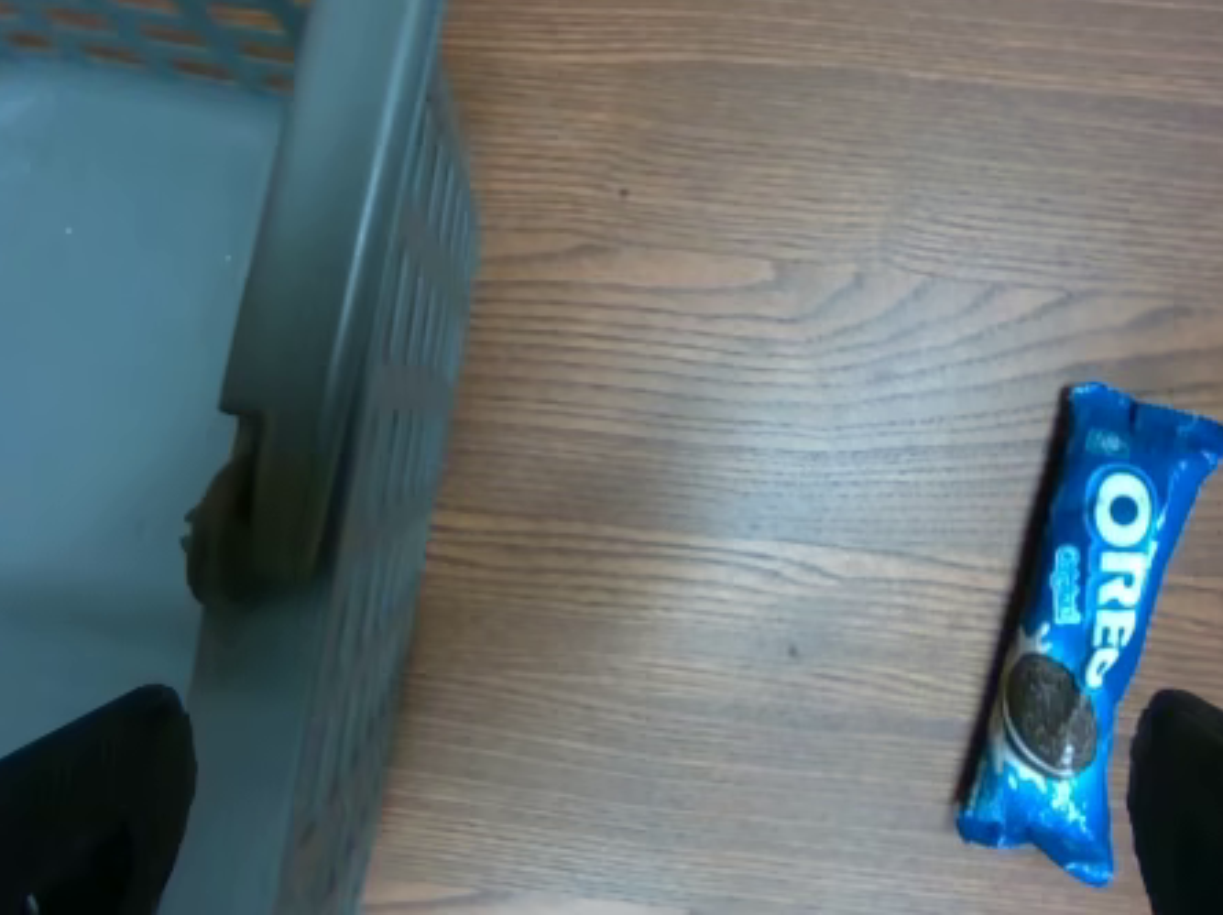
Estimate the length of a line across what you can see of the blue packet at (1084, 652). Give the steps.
Actual size ~ 18.6 cm
Endpoints: (1031, 841), (1154, 407)
Size in pixels = sqrt((1154 - 1031)**2 + (841 - 407)**2) = 451 px
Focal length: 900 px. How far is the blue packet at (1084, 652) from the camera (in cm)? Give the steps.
Distance = focal length * actual size / size in pixels = 900 * 18.6 / 451 = 37.1 cm
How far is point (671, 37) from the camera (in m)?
0.400
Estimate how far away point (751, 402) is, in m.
0.396
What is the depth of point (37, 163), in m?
0.387
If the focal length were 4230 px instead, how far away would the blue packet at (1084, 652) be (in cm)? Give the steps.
Distance = focal length * actual size / size in pixels = 4230 * 18.6 / 451 = 174.5 cm
